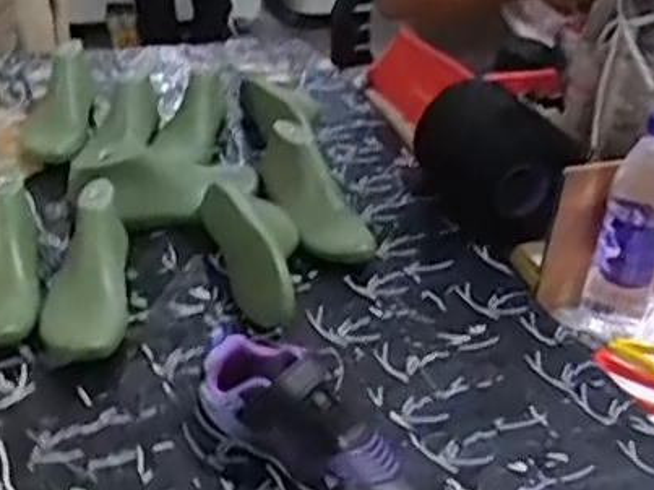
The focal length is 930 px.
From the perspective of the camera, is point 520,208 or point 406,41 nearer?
point 520,208

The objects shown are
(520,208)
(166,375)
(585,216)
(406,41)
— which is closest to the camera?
(166,375)

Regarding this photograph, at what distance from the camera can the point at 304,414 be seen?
0.68m

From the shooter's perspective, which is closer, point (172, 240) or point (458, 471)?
point (458, 471)

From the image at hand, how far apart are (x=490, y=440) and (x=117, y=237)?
39.8 cm

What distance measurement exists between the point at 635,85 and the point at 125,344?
61.0 cm

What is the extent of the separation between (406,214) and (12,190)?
0.44 m

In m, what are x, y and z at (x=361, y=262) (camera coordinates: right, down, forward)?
(0.035, 0.018, 0.959)

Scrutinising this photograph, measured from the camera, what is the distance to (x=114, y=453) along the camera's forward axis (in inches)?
27.99

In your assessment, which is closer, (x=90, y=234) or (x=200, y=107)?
(x=90, y=234)

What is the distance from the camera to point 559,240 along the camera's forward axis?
3.073ft

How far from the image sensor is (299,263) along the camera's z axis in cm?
94.5

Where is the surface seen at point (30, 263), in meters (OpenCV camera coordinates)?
(-0.277, 0.018, 0.873)

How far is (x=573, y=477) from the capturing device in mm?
734

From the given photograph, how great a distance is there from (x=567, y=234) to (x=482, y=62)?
84.0cm

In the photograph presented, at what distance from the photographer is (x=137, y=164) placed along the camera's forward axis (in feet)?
3.14

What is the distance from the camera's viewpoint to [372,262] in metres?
0.96

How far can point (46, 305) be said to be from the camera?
82.8cm

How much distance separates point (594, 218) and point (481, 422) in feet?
0.83

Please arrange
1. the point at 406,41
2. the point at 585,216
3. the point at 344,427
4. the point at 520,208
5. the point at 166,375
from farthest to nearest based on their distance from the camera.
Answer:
the point at 406,41, the point at 520,208, the point at 585,216, the point at 166,375, the point at 344,427

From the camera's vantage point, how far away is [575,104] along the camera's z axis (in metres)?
1.15

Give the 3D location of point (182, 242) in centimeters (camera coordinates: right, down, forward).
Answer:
(-15.0, -0.2, 97.2)

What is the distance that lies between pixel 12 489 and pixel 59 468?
3.5 centimetres
